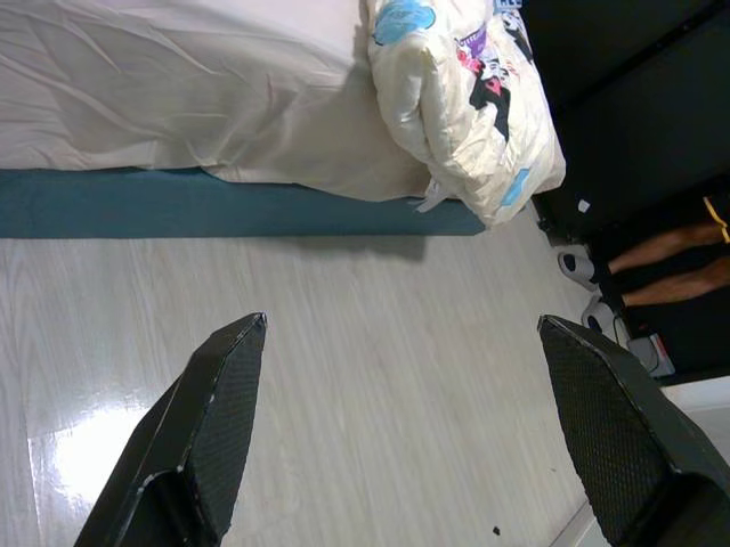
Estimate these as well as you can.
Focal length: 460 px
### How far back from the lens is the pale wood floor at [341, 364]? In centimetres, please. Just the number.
99.2

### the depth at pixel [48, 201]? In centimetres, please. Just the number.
59.5

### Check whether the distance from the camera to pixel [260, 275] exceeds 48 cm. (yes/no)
yes

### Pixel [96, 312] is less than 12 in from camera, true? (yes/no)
no

